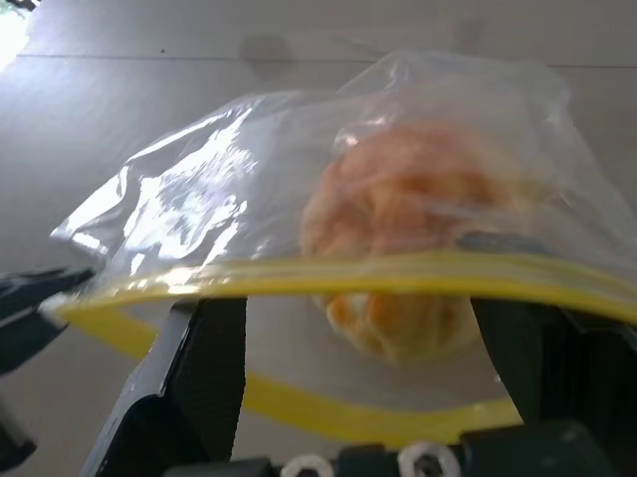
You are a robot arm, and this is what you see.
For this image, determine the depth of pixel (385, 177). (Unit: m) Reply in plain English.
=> The range from the camera to pixel (385, 177) is 0.106 m.
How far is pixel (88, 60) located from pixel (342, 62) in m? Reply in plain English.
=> The vector from pixel (88, 60) to pixel (342, 62) has a length of 0.248 m.
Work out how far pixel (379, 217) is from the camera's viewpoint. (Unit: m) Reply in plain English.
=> The distance between the lens and pixel (379, 217) is 0.101 m.
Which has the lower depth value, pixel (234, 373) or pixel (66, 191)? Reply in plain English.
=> When pixel (234, 373) and pixel (66, 191) are compared by distance to the camera, the closer is pixel (234, 373).
